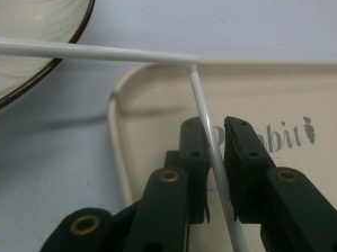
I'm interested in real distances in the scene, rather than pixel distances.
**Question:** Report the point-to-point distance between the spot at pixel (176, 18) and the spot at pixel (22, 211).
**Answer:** ~140 millimetres

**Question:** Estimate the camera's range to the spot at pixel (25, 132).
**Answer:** ~103 millimetres

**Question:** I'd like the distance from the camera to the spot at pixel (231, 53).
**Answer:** ~168 millimetres

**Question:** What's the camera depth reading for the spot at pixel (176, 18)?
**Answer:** ~166 millimetres

